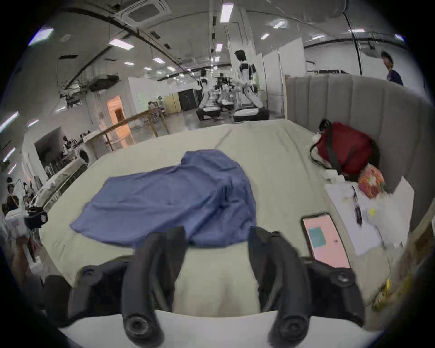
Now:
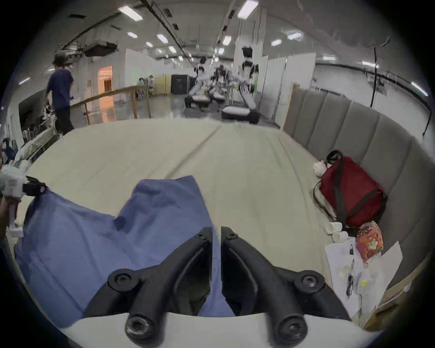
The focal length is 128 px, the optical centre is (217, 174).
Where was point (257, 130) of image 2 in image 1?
[265, 124]
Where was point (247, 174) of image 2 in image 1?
[256, 152]
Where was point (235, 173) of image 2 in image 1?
[248, 153]
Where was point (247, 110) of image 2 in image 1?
[256, 110]
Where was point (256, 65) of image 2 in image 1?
[252, 65]
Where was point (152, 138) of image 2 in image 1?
[181, 145]
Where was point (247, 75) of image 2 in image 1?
[247, 77]
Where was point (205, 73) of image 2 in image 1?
[208, 84]
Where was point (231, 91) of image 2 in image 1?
[237, 95]
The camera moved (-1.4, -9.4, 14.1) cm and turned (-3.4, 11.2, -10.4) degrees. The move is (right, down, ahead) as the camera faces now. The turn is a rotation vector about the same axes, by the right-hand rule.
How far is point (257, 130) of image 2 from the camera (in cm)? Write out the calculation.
In image 1: (265, 124)
Lens distortion: too large to triangulate
Depth ≈ 73.0 cm
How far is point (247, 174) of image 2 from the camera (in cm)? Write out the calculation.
In image 1: (256, 152)
Lens distortion: small
With the camera's turn undone = (256, 152) rotated by (3.4, -11.2, 10.4) degrees = (234, 150)
Disparity in y = 150 - 174 = -24 px
Pixels from centre = 150 - 174 = -24 px
Depth = (focal length * move down - pixels from centre * move ahead) / disparity = (128 * (-9.4) - (-24) * 14.1) / (-24) = (-1203.2 - (-338.4)) / (-24) = -864.8 / (-24) = 36.0 cm
